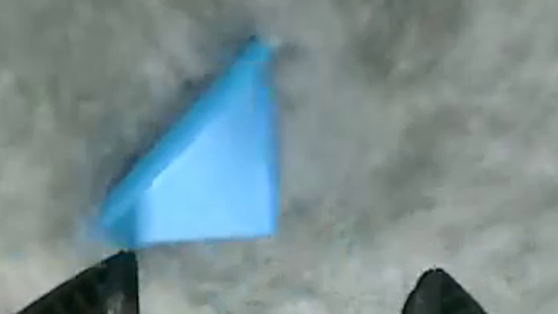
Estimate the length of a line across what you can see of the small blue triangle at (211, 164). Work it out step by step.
Real span ≈ 2.4 cm
Opposite edges: (172, 128), (275, 224)
Span in the image = √((275 − 172)² + (224 − 128)²) = 141 px
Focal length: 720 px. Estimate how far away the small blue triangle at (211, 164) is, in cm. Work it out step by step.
Distance from the camera = focal length × real span / span in the image = 720 × 2.4 / 141 = 12.3 cm
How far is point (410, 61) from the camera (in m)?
0.121
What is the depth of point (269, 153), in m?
0.121
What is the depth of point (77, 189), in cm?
13.3
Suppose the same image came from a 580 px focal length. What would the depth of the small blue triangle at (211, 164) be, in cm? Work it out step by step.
Distance from the camera = focal length × real span / span in the image = 580 × 2.4 / 141 = 9.9 cm
